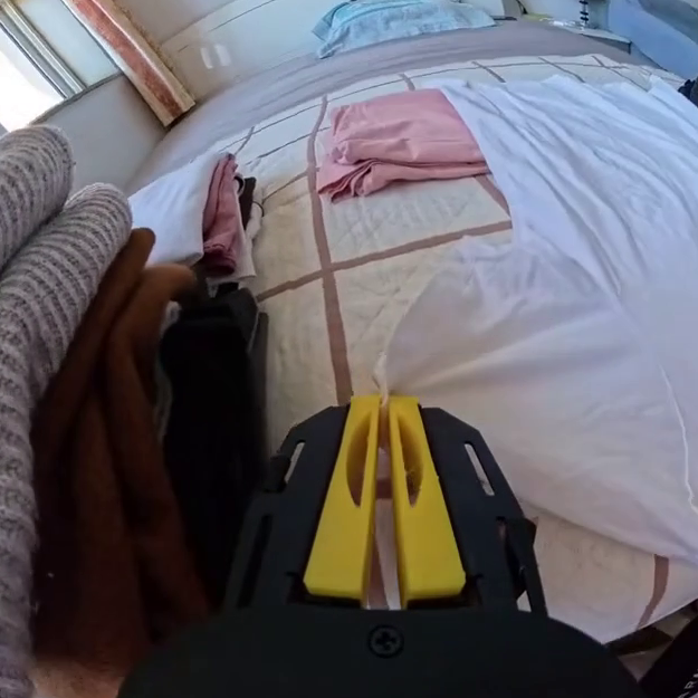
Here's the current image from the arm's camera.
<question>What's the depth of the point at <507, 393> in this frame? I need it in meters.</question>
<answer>0.192 m.</answer>
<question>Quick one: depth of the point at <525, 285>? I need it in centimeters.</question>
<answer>22.0 cm.</answer>
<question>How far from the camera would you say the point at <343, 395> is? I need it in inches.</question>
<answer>8.9 in.</answer>
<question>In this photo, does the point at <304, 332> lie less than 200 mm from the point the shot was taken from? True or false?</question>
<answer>False.</answer>
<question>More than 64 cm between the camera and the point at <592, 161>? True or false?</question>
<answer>False.</answer>
